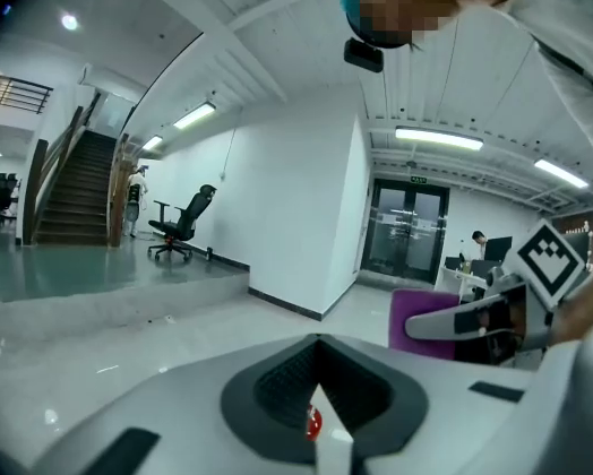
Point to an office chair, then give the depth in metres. column 182, row 223, 2.08 m
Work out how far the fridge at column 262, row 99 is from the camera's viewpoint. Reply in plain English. I don't see a fridge.
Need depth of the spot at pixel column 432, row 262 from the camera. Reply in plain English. Roughly 3.11 m.
